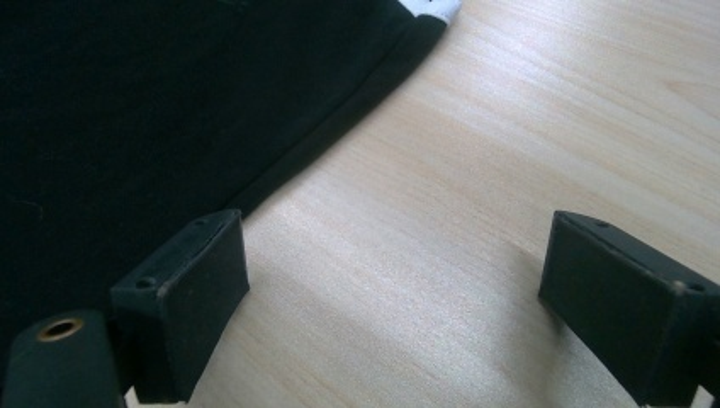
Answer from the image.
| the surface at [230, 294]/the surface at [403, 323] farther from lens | The surface at [403, 323]. |
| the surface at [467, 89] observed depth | 14.6 cm. |
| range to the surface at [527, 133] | 13.6 cm. |
